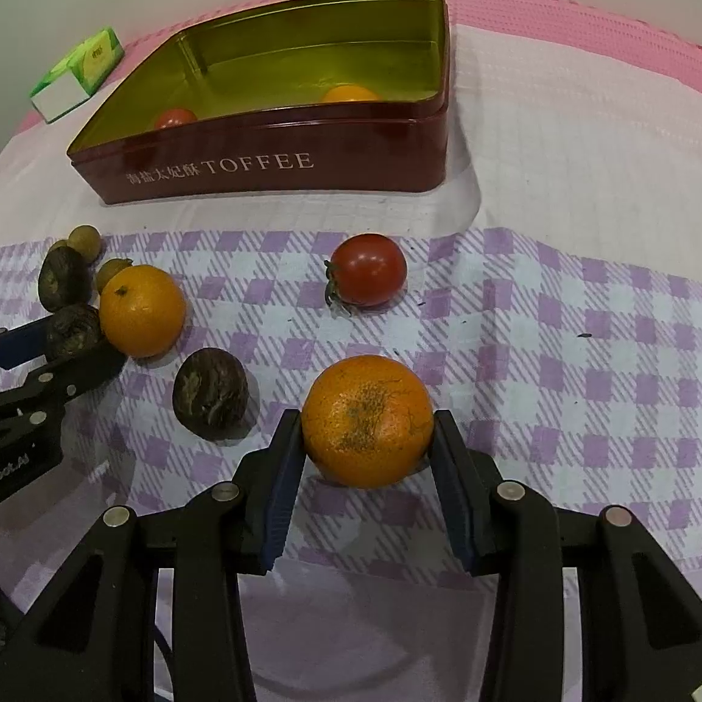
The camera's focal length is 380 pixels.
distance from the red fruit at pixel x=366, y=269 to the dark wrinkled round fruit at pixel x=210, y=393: 0.07 m
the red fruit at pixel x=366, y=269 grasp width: 0.03 m
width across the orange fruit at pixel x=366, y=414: 0.04 m
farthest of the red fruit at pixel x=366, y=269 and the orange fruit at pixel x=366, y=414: The red fruit
